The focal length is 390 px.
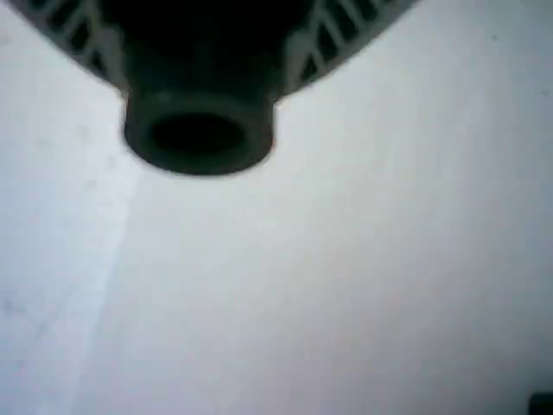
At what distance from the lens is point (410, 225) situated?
0.885 ft

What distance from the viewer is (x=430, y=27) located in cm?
27.1

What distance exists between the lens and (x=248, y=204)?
26.4 cm

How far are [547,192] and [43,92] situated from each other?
34.9cm

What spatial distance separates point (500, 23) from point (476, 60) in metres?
0.032

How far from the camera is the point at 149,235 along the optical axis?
10.26 inches

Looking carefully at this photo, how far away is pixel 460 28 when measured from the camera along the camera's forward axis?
0.272m

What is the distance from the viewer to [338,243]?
0.267 meters

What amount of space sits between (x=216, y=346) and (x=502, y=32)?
291 mm

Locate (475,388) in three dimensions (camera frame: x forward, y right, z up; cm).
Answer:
(27.2, 14.1, -12.9)

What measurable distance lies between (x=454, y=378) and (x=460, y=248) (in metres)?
0.089

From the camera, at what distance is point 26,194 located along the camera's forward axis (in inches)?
10.12

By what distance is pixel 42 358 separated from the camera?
0.840 ft

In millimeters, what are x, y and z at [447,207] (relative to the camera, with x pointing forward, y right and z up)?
(271, 121, -4)
